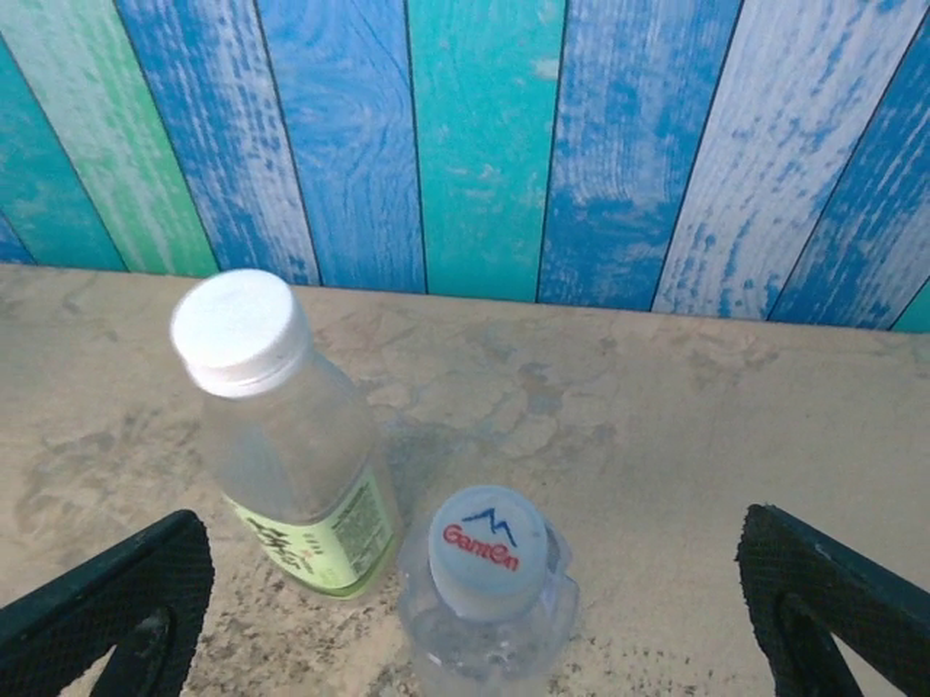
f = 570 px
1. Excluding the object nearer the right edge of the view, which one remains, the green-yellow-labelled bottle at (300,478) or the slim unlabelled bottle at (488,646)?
The green-yellow-labelled bottle.
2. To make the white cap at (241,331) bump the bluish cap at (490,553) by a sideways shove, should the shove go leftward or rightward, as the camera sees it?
Rightward.
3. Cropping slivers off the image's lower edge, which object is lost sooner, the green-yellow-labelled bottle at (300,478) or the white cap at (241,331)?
The green-yellow-labelled bottle.
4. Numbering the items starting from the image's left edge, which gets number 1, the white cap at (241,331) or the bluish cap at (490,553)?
The white cap.
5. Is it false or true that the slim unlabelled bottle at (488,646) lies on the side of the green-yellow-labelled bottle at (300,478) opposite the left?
True.
